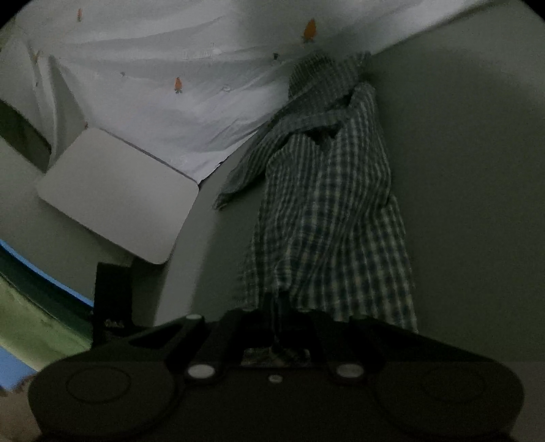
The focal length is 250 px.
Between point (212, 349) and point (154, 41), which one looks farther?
point (154, 41)

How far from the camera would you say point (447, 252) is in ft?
0.466

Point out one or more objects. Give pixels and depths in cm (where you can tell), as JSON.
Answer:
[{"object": "pale rounded-corner slab", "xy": [115, 193]}, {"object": "white cloth", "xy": [163, 81], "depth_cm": 52.2}]

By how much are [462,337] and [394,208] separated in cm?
11.4

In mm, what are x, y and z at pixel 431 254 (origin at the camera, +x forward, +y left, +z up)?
(152, -107, -14)

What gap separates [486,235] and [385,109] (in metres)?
0.227

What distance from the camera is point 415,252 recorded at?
0.160 metres

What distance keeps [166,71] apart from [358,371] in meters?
0.702

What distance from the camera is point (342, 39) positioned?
41.9cm

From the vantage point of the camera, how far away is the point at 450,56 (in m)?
0.222

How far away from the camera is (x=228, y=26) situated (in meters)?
0.408

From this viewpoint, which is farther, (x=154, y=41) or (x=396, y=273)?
(x=154, y=41)

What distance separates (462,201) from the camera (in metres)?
0.148

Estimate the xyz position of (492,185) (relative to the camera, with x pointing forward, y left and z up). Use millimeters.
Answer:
(131, -155, 35)

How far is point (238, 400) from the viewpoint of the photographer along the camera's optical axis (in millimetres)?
45

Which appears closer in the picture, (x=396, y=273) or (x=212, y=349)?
(x=212, y=349)

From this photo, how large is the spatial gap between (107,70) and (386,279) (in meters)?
0.800

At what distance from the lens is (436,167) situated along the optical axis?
0.180m
